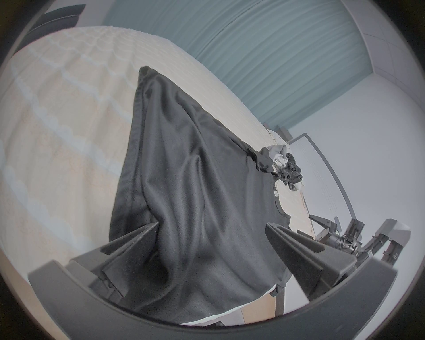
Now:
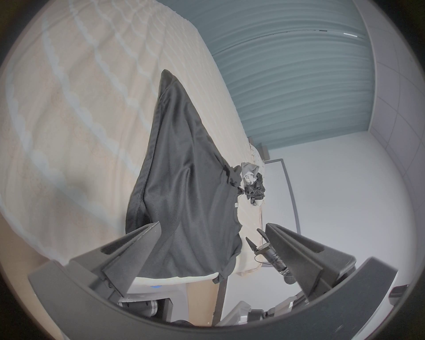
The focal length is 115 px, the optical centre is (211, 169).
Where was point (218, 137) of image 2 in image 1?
[229, 123]
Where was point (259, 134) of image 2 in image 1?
[272, 116]
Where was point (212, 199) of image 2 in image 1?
[245, 192]
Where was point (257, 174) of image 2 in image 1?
[287, 155]
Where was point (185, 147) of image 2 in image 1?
[186, 131]
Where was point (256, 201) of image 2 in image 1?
[295, 185]
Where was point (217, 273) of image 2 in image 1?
[275, 285]
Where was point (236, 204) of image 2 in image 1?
[275, 193]
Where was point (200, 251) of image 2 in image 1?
[246, 268]
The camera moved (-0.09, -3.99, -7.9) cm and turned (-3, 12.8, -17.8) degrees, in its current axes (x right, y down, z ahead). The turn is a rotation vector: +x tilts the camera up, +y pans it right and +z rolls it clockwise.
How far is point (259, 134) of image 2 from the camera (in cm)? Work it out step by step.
Match in image 1: (272, 116)
Lens distortion: too large to triangulate
Depth by eye: about 176.1 cm
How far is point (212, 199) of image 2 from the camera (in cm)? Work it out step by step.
Match in image 1: (245, 192)
Lens distortion: small
Corrected for the turn = (245, 192) rotated by (3, -12.8, 17.8) degrees = (211, 190)
Disparity in y = 190 - 199 = -9 px, too small to triangulate
Depth by eye: about 33.0 cm
